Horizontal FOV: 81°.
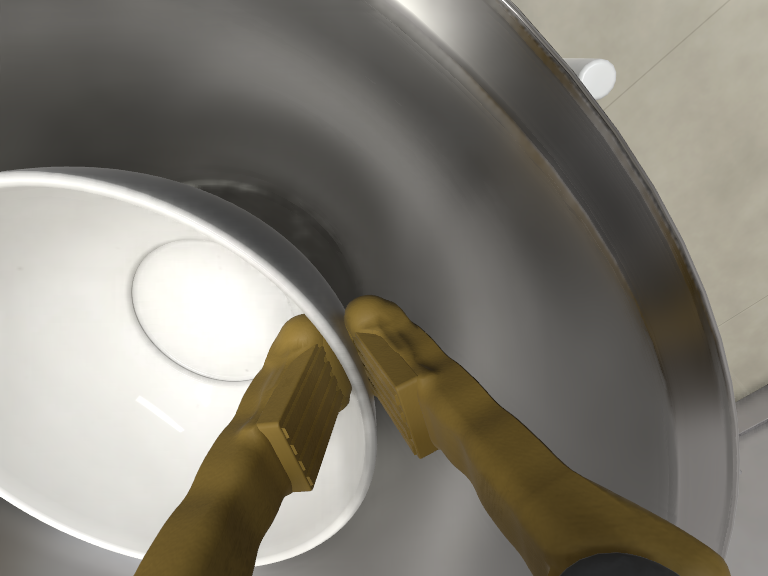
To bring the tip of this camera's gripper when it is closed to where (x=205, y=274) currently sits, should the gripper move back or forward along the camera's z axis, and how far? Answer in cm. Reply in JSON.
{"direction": "forward", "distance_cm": 4.4}

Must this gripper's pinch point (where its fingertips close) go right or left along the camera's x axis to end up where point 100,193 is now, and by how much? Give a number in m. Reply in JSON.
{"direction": "left", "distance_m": 0.051}

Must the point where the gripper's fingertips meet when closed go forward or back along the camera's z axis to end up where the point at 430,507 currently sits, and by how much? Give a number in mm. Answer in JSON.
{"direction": "forward", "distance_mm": 43}

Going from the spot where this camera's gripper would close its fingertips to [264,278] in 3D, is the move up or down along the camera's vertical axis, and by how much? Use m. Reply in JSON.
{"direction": "up", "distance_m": 0.021}

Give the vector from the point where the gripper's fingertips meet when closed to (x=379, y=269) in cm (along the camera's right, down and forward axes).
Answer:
(0.9, -2.4, 4.3)

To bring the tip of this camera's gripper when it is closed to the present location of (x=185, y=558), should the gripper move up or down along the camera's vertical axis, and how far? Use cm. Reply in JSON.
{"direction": "down", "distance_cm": 2.7}

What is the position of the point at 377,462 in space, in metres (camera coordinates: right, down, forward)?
(-0.003, 0.077, 0.198)

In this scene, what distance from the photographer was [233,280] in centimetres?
17.8

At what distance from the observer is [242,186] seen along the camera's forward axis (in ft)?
0.574

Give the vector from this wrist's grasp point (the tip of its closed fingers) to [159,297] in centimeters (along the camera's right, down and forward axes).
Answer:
(-8.1, -1.3, 5.1)

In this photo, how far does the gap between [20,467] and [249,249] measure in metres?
0.143

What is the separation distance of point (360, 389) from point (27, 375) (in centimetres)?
14.0

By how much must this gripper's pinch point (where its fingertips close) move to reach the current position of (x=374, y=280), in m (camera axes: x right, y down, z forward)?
(0.007, -0.020, 0.049)

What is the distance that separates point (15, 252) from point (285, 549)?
135mm

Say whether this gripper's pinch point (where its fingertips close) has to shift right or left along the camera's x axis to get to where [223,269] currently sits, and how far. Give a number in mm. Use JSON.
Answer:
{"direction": "left", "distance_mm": 51}

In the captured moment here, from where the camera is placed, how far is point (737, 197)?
36.53 inches

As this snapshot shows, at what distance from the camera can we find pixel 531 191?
67 mm

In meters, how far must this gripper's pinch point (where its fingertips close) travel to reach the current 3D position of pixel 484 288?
0.045

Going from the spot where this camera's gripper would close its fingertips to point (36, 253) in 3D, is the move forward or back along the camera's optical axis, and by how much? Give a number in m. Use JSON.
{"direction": "forward", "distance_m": 0.019}

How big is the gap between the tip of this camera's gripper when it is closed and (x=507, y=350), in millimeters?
49
